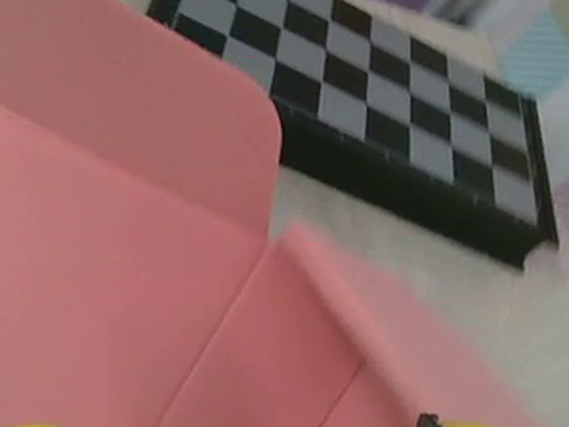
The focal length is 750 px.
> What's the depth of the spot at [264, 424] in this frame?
about 0.200 metres
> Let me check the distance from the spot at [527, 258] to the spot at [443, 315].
about 0.128 metres
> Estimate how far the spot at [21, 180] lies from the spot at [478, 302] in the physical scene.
about 0.464 metres
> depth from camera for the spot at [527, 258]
about 0.638 metres
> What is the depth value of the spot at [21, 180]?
about 0.167 metres
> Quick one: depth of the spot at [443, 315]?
about 0.552 metres
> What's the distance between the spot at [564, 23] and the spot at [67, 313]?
about 0.669 metres
